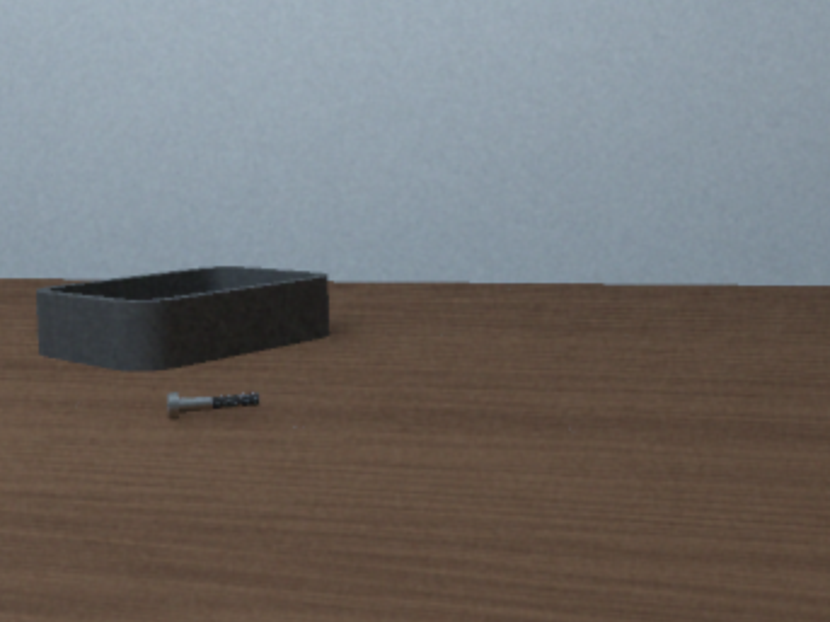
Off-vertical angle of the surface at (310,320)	0°
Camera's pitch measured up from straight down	82°
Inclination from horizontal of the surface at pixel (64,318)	90°
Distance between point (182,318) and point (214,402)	4.8 inches
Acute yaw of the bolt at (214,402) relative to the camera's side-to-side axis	16°
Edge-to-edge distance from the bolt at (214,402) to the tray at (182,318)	4.2 inches
